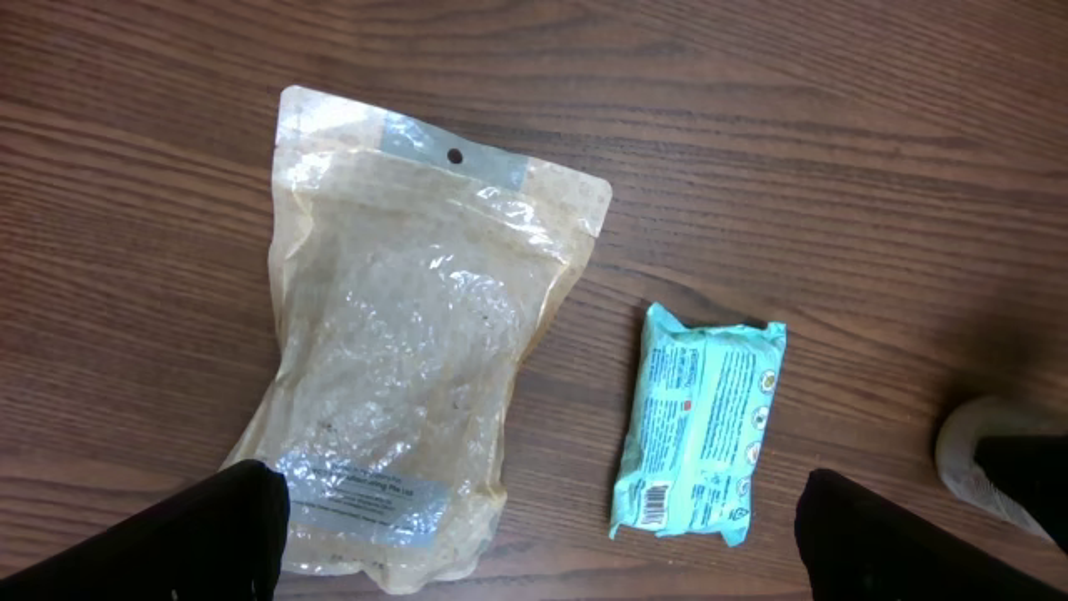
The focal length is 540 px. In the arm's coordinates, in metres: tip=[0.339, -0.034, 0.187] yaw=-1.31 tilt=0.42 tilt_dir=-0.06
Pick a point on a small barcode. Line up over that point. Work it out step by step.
Small barcode: pixel (654, 508)
Spot straight below the gripper: (484, 354)
Error right in the image ~ 0.092 m
Error up in the image ~ -0.086 m
Image right, in the arm's axes = (cos(yaw), sin(yaw)) = (cos(-1.31), sin(-1.31)) = (0.258, -0.966)
Image up, in the arm's axes = (-sin(yaw), cos(yaw)) = (0.966, 0.258)
Move = error right * image right + error up * image up = 0.092 * (0.258, -0.966) + (-0.086) * (0.966, 0.258) = (-0.059, -0.111) m
Goal = tip + move = (0.339, -0.034) + (-0.059, -0.111) = (0.280, -0.145) m
Distance to move = sqrt((-0.059)**2 + (-0.111)**2) = 0.126 m
Lined up already (within 0.02 m)? 0.126 >= 0.02, so no
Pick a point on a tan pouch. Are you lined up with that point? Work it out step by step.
Tan pouch: pixel (439, 227)
Spot straight below the gripper: (484, 354)
Error right in the image ~ -0.020 m
Error up in the image ~ 0.059 m
Image right, in the arm's axes = (cos(yaw), sin(yaw)) = (cos(-1.31), sin(-1.31)) = (0.258, -0.966)
Image up, in the arm's axes = (-sin(yaw), cos(yaw)) = (0.966, 0.258)
Move = error right * image right + error up * image up = -0.020 * (0.258, -0.966) + 0.059 * (0.966, 0.258) = (0.052, 0.035) m
Goal = tip + move = (0.339, -0.034) + (0.052, 0.035) = (0.391, 0.001) m
Distance to move = sqrt(0.052**2 + 0.035**2) = 0.063 m
Lined up (within 0.02 m)? 0.063 >= 0.02, so no
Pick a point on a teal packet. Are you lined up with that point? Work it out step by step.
Teal packet: pixel (710, 366)
Spot straight below the gripper: (484, 354)
Error right in the image ~ 0.114 m
Error up in the image ~ -0.008 m
Image right, in the arm's axes = (cos(yaw), sin(yaw)) = (cos(-1.31), sin(-1.31)) = (0.258, -0.966)
Image up, in the arm's axes = (-sin(yaw), cos(yaw)) = (0.966, 0.258)
Move = error right * image right + error up * image up = 0.114 * (0.258, -0.966) + (-0.008) * (0.966, 0.258) = (0.022, -0.112) m
Goal = tip + move = (0.339, -0.034) + (0.022, -0.112) = (0.361, -0.146) m
Distance to move = sqrt(0.022**2 + (-0.112)**2) = 0.114 m
Lined up (within 0.02 m)? 0.114 >= 0.02, so no
